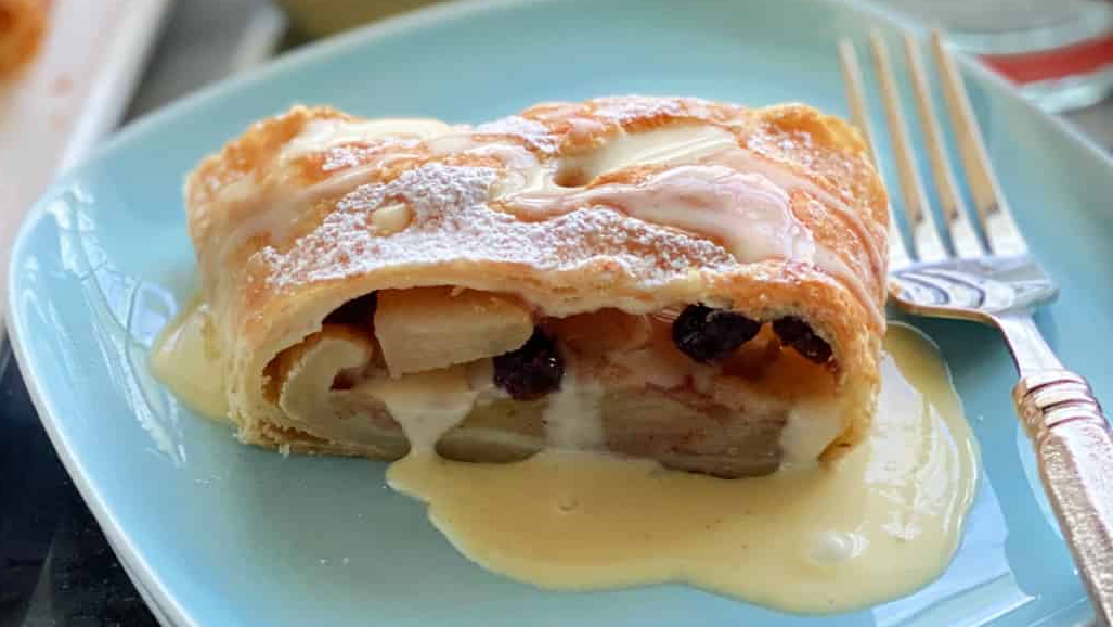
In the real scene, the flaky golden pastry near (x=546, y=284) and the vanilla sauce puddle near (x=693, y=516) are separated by 4 centimetres, point to point.
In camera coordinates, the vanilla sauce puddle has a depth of 48 centimetres.
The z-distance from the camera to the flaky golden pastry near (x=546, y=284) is 47 centimetres.
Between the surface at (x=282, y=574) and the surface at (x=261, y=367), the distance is 3 centimetres.
